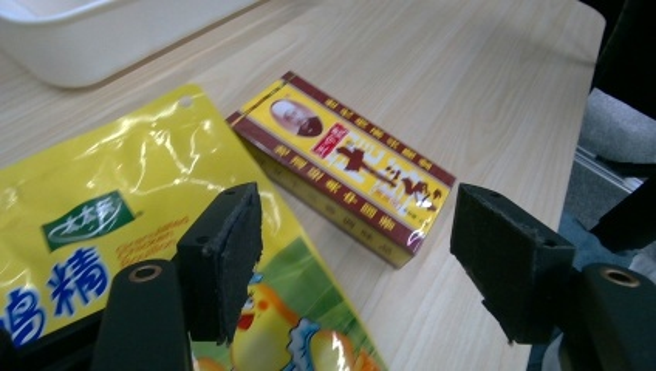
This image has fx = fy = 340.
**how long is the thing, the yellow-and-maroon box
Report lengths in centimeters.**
approximately 11.8 centimetres

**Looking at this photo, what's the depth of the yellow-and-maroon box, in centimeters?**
approximately 17.6 centimetres

